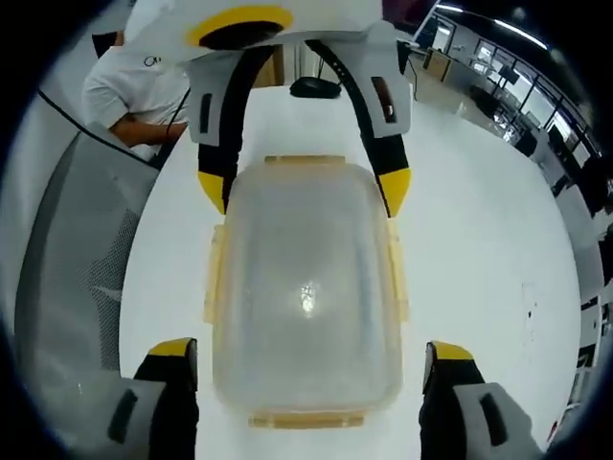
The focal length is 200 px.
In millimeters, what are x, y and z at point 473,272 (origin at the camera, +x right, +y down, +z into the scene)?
(209, 35, 190)

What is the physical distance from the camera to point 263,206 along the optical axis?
0.549 ft

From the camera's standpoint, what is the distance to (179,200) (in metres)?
0.225

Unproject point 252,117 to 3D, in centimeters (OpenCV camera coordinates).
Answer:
(-9.7, -22.4, 29.4)

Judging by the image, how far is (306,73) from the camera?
1.341 metres

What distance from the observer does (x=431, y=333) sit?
165mm

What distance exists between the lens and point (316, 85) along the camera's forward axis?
305 millimetres

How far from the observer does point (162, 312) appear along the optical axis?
0.169m

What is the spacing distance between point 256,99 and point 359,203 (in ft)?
1.121

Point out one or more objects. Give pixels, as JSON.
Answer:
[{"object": "white shirt", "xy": [134, 86]}, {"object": "container", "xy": [305, 287]}]

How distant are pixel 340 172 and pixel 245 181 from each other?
3.36 inches

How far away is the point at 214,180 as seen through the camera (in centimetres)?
12.9

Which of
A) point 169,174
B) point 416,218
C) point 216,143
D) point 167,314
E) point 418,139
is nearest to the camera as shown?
point 216,143

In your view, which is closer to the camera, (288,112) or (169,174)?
(169,174)

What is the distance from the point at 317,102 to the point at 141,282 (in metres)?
0.412

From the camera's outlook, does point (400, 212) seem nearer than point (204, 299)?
No

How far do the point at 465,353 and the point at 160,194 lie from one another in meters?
0.376

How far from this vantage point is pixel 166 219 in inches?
8.40
